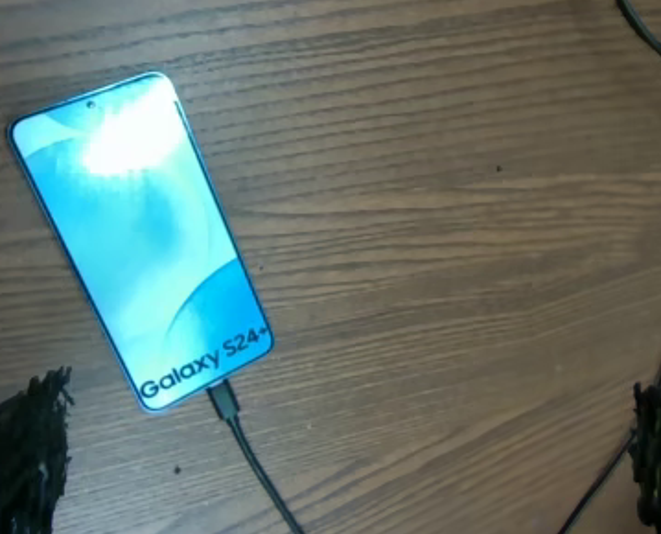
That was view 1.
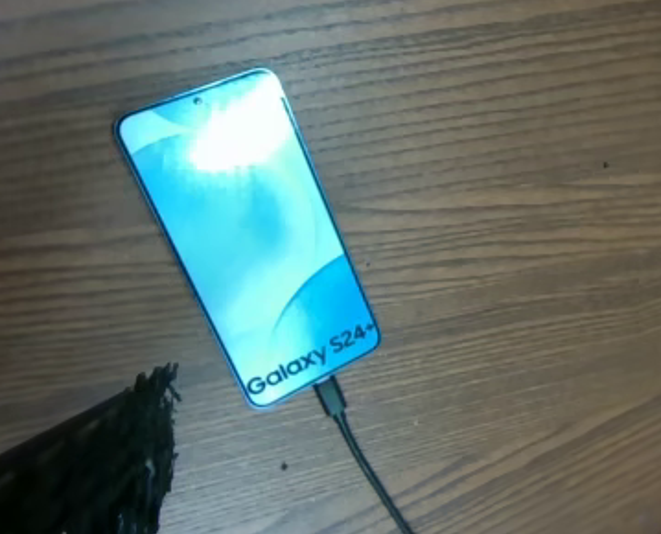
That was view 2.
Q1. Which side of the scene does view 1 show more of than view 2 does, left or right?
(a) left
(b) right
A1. b

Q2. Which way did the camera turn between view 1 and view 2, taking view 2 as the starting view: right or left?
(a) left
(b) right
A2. b

